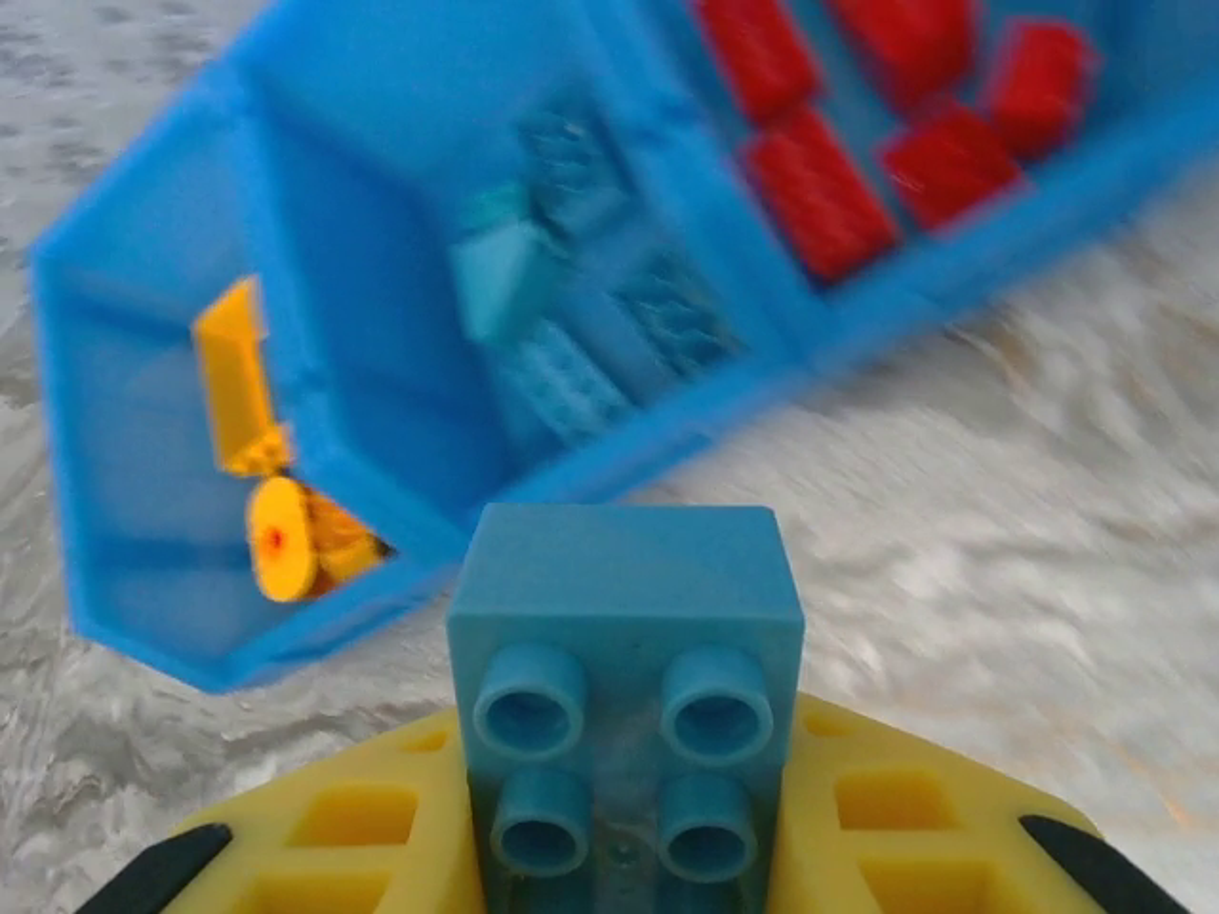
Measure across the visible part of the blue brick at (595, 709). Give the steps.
Actual size ≈ 3.0 cm
Edges: (459, 709), (791, 709)
Apparent size = 791 - 459 = 332 px
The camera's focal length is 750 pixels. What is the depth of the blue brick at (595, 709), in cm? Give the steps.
Depth = focal length × actual size / apparent size = 750 × 3.0 / 332 = 6.8 cm
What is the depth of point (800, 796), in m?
0.068
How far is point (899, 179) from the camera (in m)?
0.267
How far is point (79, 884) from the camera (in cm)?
45.3
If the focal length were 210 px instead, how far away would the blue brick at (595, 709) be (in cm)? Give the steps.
Depth = focal length × actual size / apparent size = 210 × 3.0 / 332 = 1.9 cm
